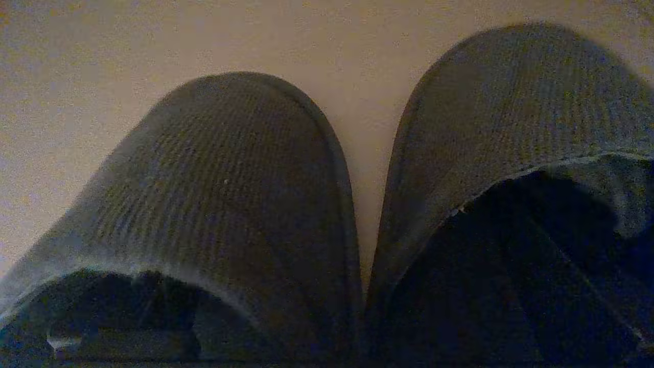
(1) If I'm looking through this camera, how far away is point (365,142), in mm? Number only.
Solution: 163
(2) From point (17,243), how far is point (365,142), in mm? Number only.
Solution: 176
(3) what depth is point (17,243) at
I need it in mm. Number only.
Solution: 158
